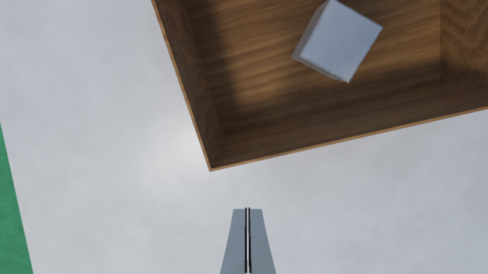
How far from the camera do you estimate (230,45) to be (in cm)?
22.2

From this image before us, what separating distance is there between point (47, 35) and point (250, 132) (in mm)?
219

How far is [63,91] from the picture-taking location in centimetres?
24.5

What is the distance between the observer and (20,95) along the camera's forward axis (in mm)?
248

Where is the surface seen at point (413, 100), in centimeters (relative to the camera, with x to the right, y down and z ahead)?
(14.3, -3.1, 19.9)

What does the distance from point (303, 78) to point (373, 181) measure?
14.2 centimetres

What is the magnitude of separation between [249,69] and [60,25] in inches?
7.30

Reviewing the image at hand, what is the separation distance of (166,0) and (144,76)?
0.308 ft

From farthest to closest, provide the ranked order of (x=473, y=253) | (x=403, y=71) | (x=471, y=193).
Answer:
1. (x=473, y=253)
2. (x=471, y=193)
3. (x=403, y=71)

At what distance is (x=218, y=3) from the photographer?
212 mm

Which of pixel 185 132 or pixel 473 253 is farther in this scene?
pixel 473 253

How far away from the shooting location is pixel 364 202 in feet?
0.89

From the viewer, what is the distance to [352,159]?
0.842 feet

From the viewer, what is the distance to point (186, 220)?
0.950ft

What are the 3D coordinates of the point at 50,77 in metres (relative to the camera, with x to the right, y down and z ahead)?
(-0.198, -0.060, 0.241)

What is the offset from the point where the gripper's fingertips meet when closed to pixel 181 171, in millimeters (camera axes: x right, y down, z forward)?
(-74, -5, 146)

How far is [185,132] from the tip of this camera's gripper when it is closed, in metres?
0.15

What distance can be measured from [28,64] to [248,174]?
0.25 meters

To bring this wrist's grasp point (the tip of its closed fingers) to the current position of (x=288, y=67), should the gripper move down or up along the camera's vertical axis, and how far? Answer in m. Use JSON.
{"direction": "up", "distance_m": 0.111}

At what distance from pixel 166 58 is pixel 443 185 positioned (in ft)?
1.07

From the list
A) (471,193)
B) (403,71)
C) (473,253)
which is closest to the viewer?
(403,71)

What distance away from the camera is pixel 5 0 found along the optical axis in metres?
0.22

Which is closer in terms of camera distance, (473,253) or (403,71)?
(403,71)

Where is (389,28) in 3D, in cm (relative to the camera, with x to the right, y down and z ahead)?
(13.1, -9.8, 21.3)

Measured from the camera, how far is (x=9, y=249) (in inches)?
48.19

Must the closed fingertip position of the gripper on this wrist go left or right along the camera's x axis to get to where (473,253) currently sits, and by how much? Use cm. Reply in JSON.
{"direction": "right", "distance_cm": 28.0}

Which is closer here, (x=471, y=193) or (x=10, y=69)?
(x=10, y=69)
